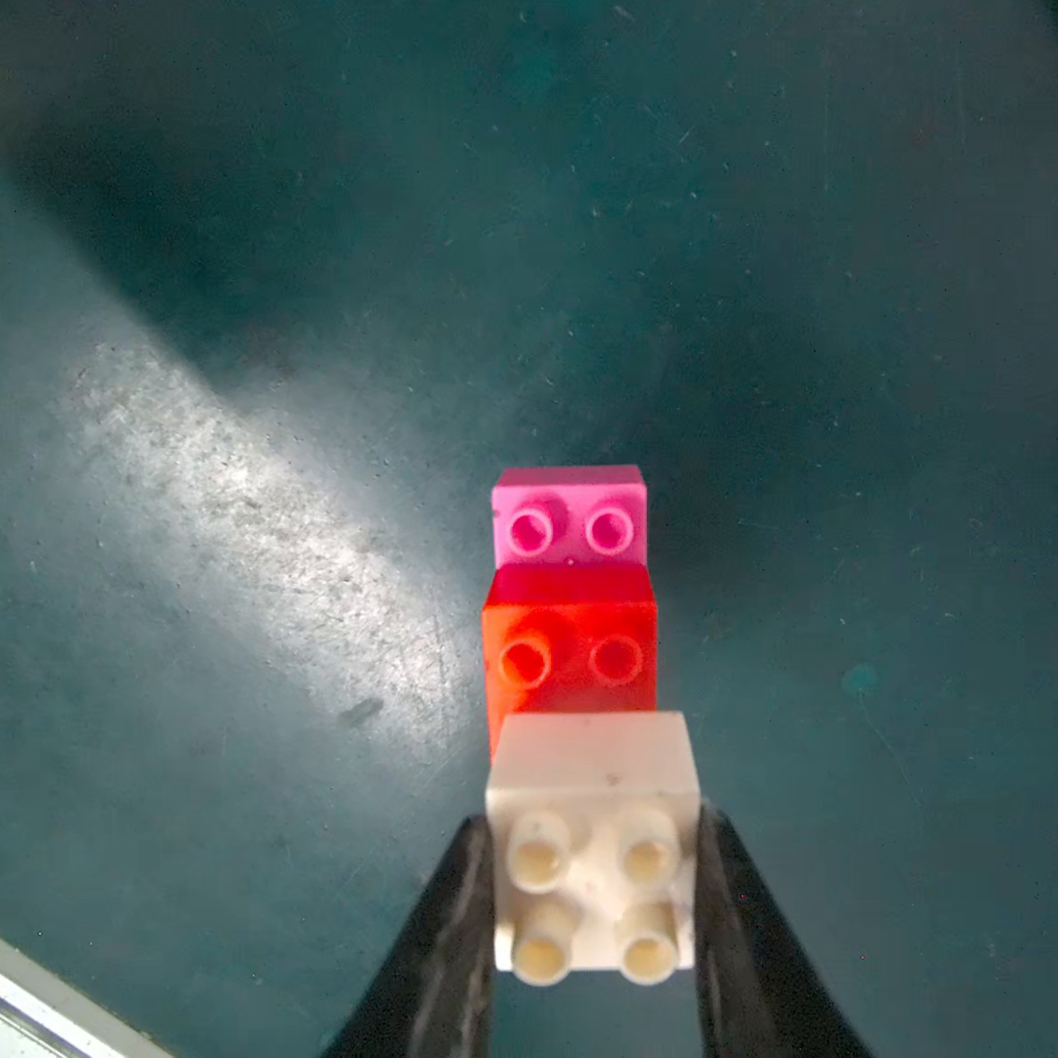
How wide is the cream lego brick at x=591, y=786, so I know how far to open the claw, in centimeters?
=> 2.9 centimeters
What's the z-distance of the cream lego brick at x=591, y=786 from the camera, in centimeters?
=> 8.7 centimeters
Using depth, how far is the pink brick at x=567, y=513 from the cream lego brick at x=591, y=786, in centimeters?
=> 4.9 centimeters
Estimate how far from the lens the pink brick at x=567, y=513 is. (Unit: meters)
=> 0.120 meters
